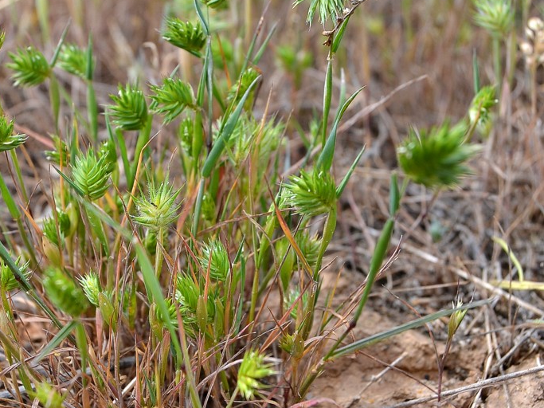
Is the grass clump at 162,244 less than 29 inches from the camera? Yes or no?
Yes

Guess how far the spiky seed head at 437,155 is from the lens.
Approx. 25.1 centimetres

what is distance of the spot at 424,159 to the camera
Approx. 25.3 centimetres

